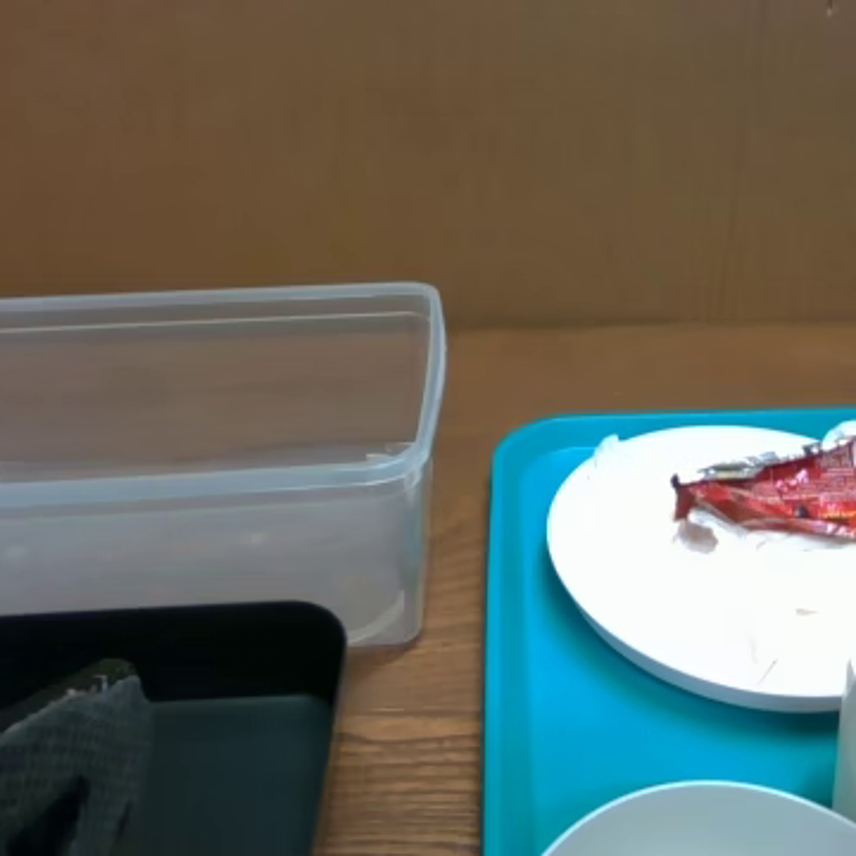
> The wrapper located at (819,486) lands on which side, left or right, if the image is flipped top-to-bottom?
right
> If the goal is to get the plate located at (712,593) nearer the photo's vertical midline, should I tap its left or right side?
right
